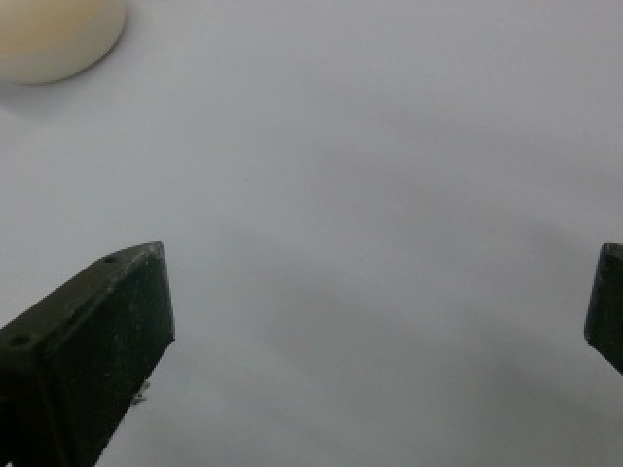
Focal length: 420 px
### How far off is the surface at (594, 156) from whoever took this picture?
Roughly 13.1 centimeters.

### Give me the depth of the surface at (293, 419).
The camera is 11.1 centimeters from the surface at (293, 419).

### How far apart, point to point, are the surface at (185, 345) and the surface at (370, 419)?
It comes to 5.5 centimeters.

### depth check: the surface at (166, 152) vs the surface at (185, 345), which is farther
My answer is the surface at (166, 152).

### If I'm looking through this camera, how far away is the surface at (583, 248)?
12.0 centimeters.

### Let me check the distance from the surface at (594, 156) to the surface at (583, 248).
About 3.4 centimeters, straight-line.

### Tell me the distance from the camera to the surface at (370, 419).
10.8 centimeters.

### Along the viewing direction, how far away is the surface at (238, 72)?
16.0 centimeters from the camera.

